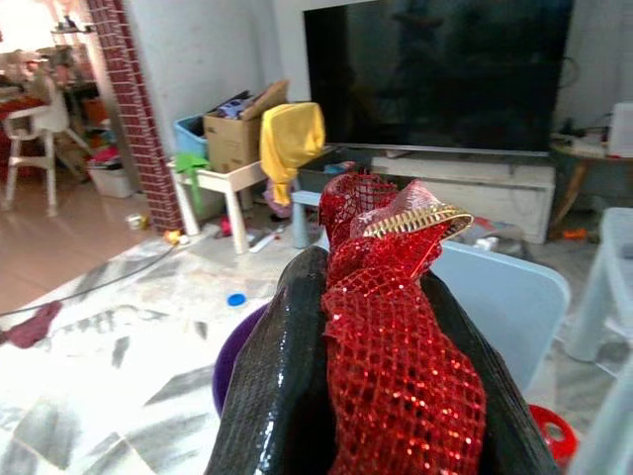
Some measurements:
<question>Does point <595, 358> lie beyond 76 inches of the camera? Answer yes or no.</question>
<answer>no</answer>
<question>From where this photo was taken, how far away is point <568, 382>?</question>
<answer>42 inches</answer>
<question>Which sits in front relative to the camera, point <574, 373> or point <617, 428>?</question>
<answer>point <617, 428></answer>
<question>Compared to point <289, 279>, how much farther from the lens is point <92, 425>?</question>
<answer>40 inches</answer>
<question>Tell me the distance between the camera and point <568, 376>.</question>
<answer>42 inches</answer>
